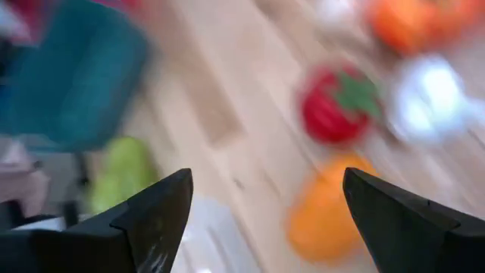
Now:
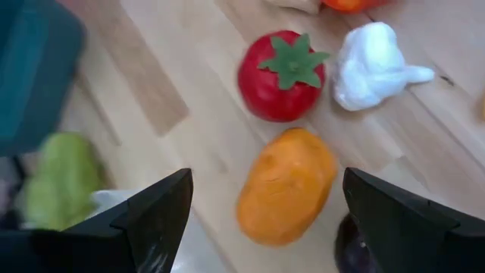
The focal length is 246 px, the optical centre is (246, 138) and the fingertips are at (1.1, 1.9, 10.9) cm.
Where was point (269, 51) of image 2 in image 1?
[334, 82]
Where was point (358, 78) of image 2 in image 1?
[414, 109]
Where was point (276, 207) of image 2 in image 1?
[329, 224]
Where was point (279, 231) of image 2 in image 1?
[329, 246]
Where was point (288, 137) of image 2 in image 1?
[339, 160]
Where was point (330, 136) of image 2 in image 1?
[381, 162]
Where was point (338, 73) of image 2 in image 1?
[392, 103]
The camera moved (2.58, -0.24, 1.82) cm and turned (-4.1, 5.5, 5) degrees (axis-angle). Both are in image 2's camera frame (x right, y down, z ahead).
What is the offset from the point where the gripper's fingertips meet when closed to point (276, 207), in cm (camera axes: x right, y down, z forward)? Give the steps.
In image 1: (329, 224)
Lens distortion: small
Corrected for the turn = (329, 224) rotated by (4.1, -5.5, -5) degrees = (308, 196)
Disparity in x = 308 - 276 = 32 px
Pixels from centre = 308 - 246 = 62 px
Depth = (focal length * move right - pixels from centre * move ahead) / disparity = (246 * 2.58 - 62 * 1.82) / 32 = (634.68 - 112.84) / 32 = 521.84 / 32 = 16.3 cm
Right of the camera = (x - centre x) * depth / focal length = (276 - 246) * 16.3 / 246 = 2.0 cm
Down from the camera = (y - centre y) * depth / focal length = (207 - 138) * 16.3 / 246 = 4.6 cm
From the fingertips = (right, down, depth) - fingertips = (2.0, 4.6, 16.3) - (1.1, 1.9, 10.9) = (0.9, 2.7, 5.4) cm
Would the fingertips close on that exact spot? no
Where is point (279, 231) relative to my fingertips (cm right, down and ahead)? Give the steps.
In image 1: (329, 246)
Lens distortion: small
Corrected for the turn = (329, 246) rotated by (4.1, -5.5, -5) degrees = (309, 217)
Disparity in x = 309 - 279 = 30 px
Pixels from centre = 309 - 246 = 63 px
Depth = (focal length * move right - pixels from centre * move ahead) / disparity = (246 * 2.58 - 63 * 1.82) / 30 = (634.68 - 114.66) / 30 = 520.02 / 30 = 17.3 cm
Right of the camera = (x - centre x) * depth / focal length = (279 - 246) * 17.3 / 246 = 2.3 cm
Down from the camera = (y - centre y) * depth / focal length = (231 - 138) * 17.3 / 246 = 6.5 cm
From the fingertips = (right, down, depth) - fingertips = (2.3, 6.5, 17.3) - (1.1, 1.9, 10.9) = (1.2, 4.6, 6.4) cm
Would the fingertips close on that exact spot? no
